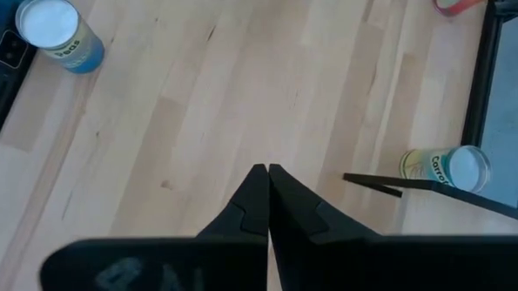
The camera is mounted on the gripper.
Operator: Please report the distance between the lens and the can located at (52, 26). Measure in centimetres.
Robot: Approx. 33.6 cm.
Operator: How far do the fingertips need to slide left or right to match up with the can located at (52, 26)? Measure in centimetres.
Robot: Left: 23.5 cm.
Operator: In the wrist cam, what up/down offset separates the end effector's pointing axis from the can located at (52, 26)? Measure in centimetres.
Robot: Up: 5.6 cm.
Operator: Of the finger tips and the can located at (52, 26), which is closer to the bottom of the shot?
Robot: The finger tips.
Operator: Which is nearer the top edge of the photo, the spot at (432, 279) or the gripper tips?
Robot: The gripper tips.
